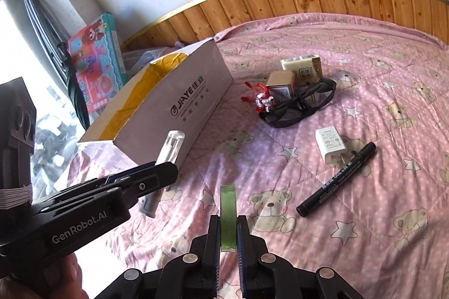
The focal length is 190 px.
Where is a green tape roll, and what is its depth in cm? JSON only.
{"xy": [228, 197], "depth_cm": 12.4}
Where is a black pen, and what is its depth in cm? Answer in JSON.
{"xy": [364, 154], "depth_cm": 18.7}
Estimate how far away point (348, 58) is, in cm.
31.5
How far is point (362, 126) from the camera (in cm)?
21.7
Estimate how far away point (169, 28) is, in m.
0.70
